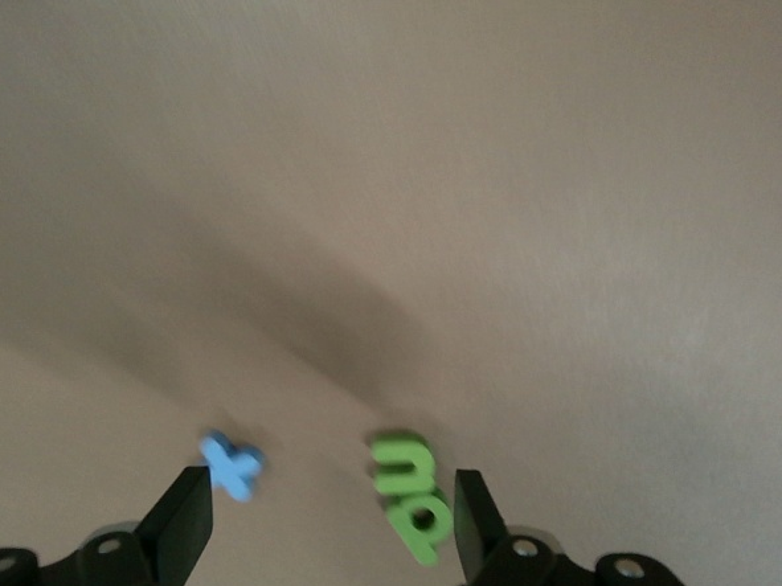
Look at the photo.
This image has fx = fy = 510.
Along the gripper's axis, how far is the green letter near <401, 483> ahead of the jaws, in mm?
44 mm
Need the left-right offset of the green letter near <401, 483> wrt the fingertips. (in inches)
1.0 in to the right
